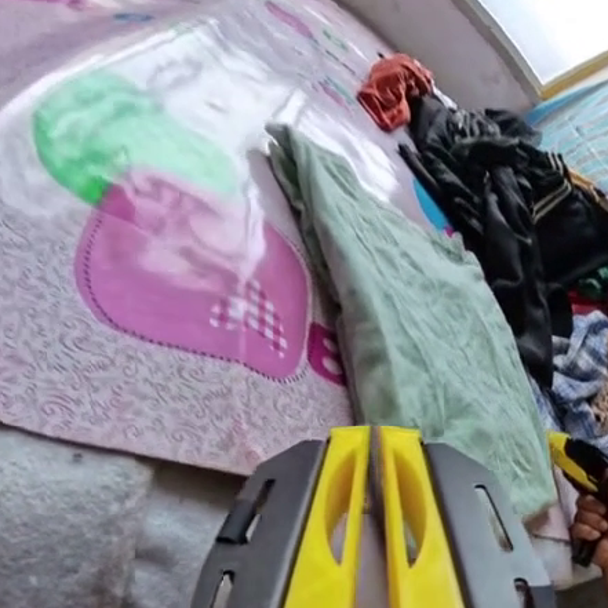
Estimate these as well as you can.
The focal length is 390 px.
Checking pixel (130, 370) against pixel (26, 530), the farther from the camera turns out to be pixel (130, 370).
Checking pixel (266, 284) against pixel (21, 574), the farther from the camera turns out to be pixel (266, 284).
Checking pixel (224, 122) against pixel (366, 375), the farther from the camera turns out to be pixel (224, 122).
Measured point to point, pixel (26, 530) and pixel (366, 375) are 22cm apart.
